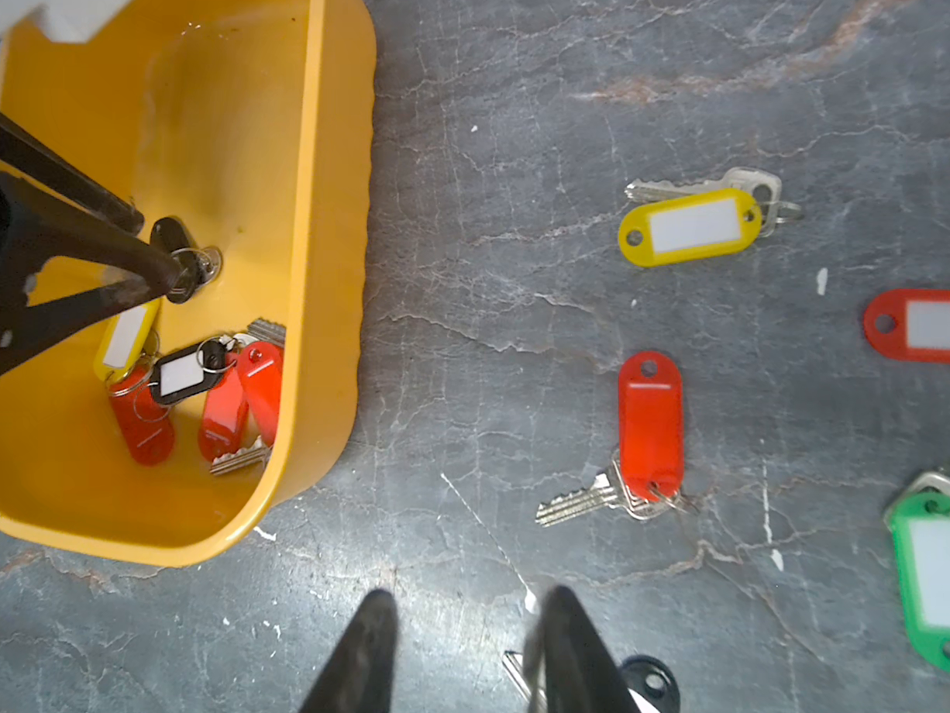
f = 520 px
Reading the picture upward from its lower edge, which comes last, the red-tagged key at column 652, row 439 or the yellow-tagged key at column 709, row 223?

the yellow-tagged key

If this photo were cropped to just its right half, would most of the yellow-tagged key at column 709, row 223 survive the crop?

yes

If pixel rows were numbered from the bottom of the photo upward, which of the red-tagged key at column 652, row 439 or the yellow-tagged key at column 709, row 223 would sit on a lower-numbered row?

the red-tagged key

